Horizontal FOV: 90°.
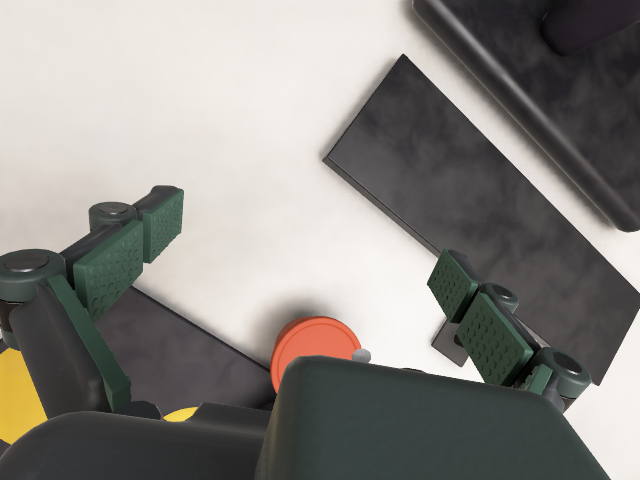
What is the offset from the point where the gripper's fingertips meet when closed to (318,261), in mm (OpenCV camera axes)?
(1, 24, 186)

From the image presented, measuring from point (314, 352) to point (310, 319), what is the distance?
1.24 inches

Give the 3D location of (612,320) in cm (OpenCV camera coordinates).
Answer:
(41.5, 11.4, 45.5)

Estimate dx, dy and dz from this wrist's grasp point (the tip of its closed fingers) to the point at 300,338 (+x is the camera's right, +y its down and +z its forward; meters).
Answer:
(-0.015, 0.091, 0.126)

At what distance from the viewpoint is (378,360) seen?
15.05 inches

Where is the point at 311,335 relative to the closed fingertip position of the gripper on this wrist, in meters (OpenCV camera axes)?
(-0.005, 0.090, 0.129)

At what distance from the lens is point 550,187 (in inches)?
17.54

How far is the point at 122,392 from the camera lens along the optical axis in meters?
0.065

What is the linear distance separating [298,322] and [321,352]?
0.036 metres

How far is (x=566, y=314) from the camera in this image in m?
0.431

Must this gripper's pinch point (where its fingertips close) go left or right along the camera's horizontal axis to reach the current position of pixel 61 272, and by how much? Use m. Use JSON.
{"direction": "left", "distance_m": 0.070}

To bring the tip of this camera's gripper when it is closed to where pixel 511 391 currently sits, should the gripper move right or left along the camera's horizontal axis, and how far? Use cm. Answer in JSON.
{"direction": "right", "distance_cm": 2.4}

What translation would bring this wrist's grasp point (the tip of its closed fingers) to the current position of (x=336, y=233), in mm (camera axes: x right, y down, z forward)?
(21, -7, 191)

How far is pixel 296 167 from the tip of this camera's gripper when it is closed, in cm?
19.5

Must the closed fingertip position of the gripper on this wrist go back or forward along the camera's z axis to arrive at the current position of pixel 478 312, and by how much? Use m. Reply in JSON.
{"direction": "back", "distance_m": 0.035}

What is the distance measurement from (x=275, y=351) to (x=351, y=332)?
0.074m

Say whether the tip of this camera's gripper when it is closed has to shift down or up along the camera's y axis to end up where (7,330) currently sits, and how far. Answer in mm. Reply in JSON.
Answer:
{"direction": "down", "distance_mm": 25}

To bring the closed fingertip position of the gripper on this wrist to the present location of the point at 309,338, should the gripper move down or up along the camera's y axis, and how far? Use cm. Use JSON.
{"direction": "down", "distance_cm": 9.2}

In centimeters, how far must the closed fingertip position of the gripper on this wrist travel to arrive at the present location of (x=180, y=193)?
7.1

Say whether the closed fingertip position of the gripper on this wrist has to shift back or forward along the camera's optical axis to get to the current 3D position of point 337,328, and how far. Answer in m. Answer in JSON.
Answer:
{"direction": "forward", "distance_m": 0.136}
